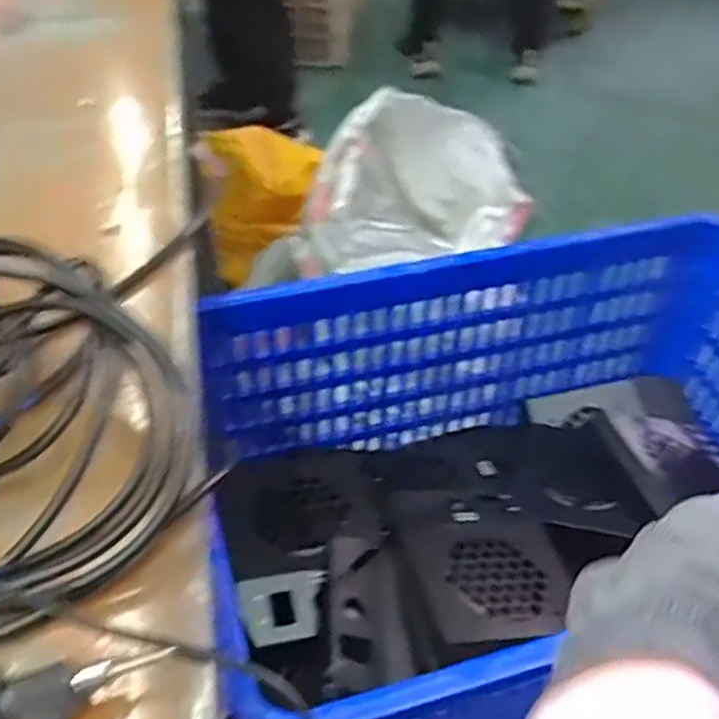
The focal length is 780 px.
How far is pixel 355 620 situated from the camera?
681mm

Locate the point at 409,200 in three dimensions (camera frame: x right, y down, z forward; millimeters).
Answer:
(98, -302, 1531)

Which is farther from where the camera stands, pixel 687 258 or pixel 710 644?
pixel 687 258

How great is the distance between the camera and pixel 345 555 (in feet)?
2.366

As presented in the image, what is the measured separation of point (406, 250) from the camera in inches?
48.32

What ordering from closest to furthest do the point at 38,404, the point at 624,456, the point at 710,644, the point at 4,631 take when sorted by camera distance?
the point at 710,644 → the point at 4,631 → the point at 38,404 → the point at 624,456

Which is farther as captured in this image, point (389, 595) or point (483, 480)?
point (483, 480)

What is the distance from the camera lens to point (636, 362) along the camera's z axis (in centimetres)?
98.7

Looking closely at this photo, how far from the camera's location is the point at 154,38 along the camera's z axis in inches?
80.19

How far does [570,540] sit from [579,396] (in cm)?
23.9

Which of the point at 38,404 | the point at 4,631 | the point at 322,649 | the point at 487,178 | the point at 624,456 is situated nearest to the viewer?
the point at 4,631

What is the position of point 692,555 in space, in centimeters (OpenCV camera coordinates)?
(12.7, 7.5, 28.9)

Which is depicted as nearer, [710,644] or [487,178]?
[710,644]

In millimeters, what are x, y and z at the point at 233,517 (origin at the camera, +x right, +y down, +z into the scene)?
(-117, 149, 717)

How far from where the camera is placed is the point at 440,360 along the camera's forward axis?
0.887 meters

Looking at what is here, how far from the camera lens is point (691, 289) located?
92.0cm

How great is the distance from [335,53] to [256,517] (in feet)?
7.612

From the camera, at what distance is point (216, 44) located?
96.33 inches

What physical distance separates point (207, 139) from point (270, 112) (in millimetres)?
719

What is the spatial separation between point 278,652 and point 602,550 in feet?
1.075

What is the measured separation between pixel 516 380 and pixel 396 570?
0.334 metres

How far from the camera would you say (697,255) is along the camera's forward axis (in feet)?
2.901

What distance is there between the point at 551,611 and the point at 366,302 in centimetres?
36.1
